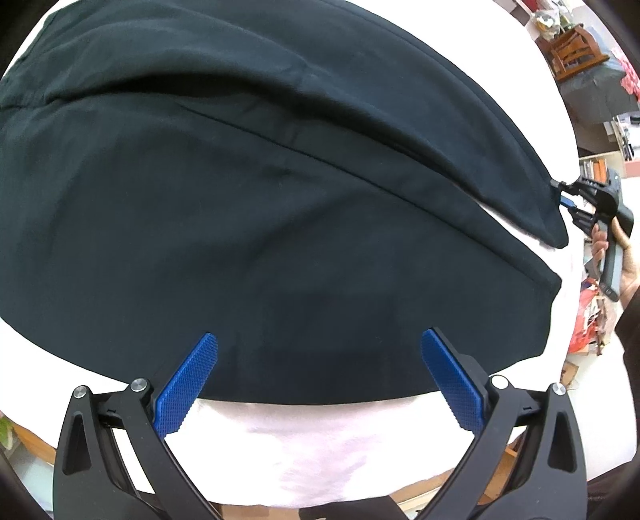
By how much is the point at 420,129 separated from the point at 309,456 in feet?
0.967

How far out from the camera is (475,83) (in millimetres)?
209

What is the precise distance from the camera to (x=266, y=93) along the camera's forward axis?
13.2 centimetres

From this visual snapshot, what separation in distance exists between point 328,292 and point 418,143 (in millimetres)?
134

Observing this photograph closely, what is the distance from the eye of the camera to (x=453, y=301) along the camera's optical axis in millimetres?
195

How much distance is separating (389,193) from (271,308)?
0.117 metres

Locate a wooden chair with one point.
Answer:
(572, 43)

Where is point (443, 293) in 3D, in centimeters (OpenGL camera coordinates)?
(10.7, -2.7, -19.1)

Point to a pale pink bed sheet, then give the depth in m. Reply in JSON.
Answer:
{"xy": [339, 440], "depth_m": 0.175}

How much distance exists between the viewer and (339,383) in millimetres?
165

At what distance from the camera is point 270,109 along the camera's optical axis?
141 mm

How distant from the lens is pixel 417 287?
18.2cm

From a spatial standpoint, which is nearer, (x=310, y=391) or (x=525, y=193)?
(x=310, y=391)

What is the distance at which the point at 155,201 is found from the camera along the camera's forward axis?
12.5cm

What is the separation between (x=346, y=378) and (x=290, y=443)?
3.05 inches

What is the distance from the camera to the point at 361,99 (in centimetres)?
15.3

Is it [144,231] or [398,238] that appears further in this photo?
[398,238]

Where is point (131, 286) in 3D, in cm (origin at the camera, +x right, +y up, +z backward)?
(-11.7, -1.5, -12.3)

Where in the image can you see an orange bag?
(587, 315)

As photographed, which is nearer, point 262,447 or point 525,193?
point 262,447
